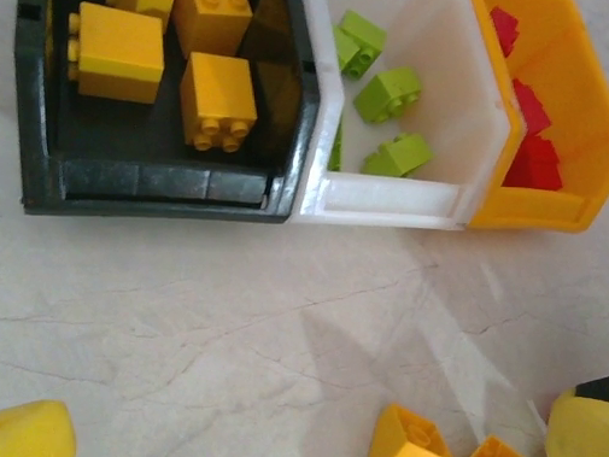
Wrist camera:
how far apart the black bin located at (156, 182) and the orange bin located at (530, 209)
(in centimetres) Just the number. 24.1
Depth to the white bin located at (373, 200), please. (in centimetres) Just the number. 25.9
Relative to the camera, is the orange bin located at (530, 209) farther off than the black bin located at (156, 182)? yes
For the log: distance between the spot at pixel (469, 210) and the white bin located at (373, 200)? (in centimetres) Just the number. 7.1
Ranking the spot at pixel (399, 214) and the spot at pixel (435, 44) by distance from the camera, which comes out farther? spot at pixel (435, 44)
